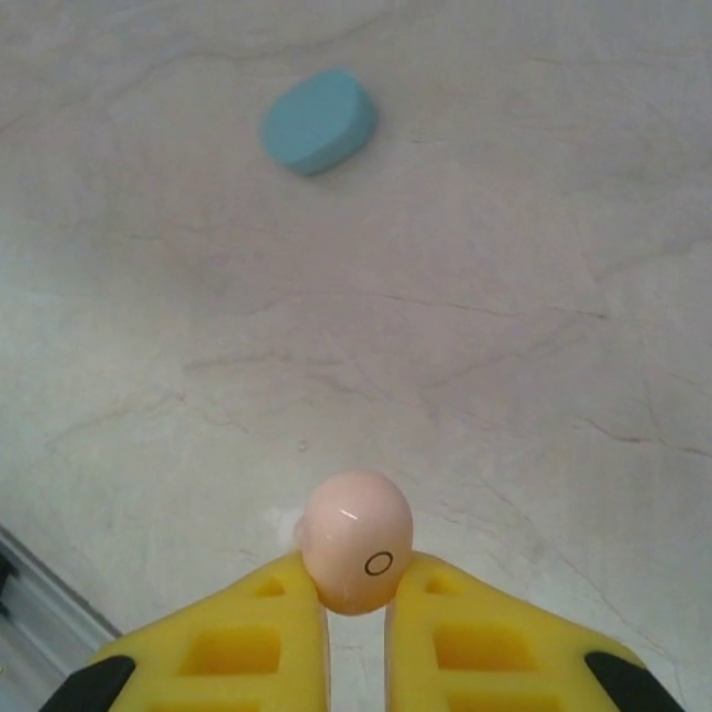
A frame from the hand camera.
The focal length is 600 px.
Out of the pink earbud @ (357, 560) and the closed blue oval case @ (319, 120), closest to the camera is the pink earbud.
